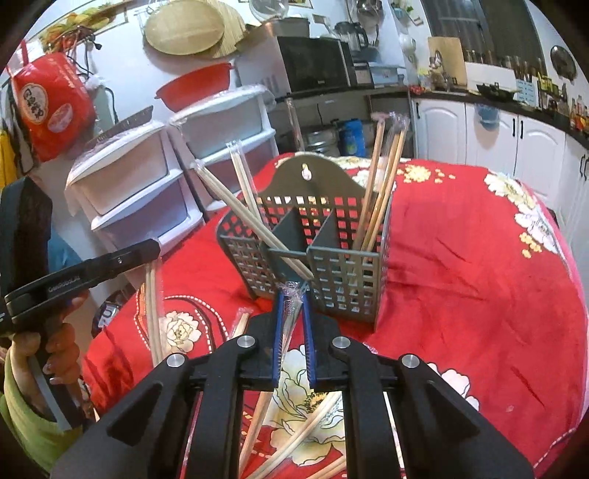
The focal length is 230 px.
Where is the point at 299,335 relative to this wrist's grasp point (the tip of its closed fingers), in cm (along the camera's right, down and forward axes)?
(0.6, 6.6, 10.4)

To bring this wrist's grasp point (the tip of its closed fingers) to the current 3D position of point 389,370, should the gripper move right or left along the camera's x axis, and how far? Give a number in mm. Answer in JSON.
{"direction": "right", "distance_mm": 34}

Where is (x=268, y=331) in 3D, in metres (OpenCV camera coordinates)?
(-0.010, 0.036, 0.087)

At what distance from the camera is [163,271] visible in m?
0.41

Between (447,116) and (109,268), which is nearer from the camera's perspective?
(109,268)

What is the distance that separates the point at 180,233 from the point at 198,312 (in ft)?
1.41

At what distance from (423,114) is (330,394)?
178.7cm

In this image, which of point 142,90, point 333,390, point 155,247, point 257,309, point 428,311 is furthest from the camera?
point 142,90

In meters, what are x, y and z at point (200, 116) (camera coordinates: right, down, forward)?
(-0.273, -0.373, 0.559)

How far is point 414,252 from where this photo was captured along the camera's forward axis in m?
0.28

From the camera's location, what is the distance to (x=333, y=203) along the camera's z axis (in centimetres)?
23.4

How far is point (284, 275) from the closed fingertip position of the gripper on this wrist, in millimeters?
109

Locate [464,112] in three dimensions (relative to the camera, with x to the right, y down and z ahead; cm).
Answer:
(116.4, -87.3, 100.2)

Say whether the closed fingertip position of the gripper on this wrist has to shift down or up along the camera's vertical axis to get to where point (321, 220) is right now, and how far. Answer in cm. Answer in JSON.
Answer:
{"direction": "up", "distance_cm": 6.1}

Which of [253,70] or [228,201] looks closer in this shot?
[228,201]

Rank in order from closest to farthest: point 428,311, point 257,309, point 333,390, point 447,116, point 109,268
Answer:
point 333,390
point 109,268
point 428,311
point 257,309
point 447,116

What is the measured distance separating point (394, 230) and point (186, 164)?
634 millimetres

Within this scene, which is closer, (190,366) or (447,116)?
(190,366)

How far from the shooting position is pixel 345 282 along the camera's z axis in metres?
0.20

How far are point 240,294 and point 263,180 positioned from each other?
394 mm

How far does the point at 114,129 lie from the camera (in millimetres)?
444

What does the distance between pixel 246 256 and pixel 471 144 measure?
1.71 m

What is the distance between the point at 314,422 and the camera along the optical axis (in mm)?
154

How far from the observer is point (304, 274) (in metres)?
0.22

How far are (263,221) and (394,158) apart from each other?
16.9cm

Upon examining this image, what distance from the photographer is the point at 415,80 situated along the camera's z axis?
1.42m

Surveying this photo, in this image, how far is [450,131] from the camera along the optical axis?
117.6cm
